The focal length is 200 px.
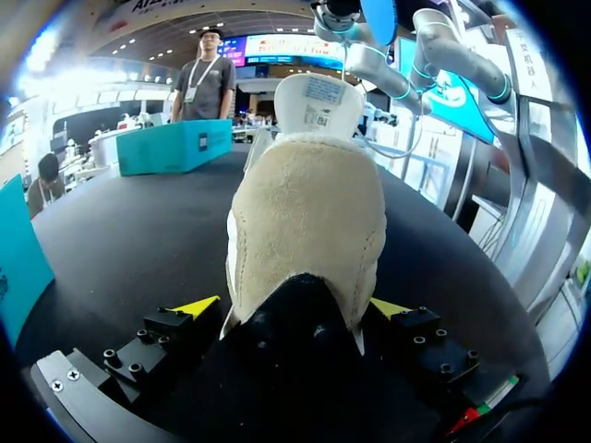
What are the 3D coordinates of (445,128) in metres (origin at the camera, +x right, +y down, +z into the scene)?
(2.627, -1.683, 2.300)

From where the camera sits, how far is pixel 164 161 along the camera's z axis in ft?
1.393

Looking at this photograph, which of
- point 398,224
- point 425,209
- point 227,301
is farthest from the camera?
point 425,209

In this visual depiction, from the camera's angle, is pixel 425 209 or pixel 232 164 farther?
pixel 232 164

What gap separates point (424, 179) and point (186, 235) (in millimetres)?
3434

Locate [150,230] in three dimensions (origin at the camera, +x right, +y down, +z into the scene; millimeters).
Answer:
(-192, 6, 210)

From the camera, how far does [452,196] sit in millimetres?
1487

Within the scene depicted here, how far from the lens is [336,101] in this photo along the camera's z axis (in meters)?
0.145

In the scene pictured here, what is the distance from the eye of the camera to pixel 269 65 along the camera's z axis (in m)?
5.364

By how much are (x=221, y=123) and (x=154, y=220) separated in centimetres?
51.2

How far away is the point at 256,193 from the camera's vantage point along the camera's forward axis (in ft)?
0.196

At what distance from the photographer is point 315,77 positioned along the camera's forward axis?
13.5cm

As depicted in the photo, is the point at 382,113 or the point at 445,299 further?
the point at 382,113

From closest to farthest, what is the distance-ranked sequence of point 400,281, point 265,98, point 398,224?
point 400,281
point 398,224
point 265,98

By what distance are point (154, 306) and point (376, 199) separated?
169 mm

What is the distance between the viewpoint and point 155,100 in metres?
4.179

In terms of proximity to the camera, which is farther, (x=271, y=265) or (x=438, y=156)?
(x=438, y=156)

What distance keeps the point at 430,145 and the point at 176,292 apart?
4163mm

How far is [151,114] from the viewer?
159.24 inches

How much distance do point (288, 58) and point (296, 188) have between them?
7.848 meters

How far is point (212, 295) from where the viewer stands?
142mm

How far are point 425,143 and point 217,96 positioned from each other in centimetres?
372.1

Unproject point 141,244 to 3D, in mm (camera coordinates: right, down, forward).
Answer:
(-183, 22, 183)
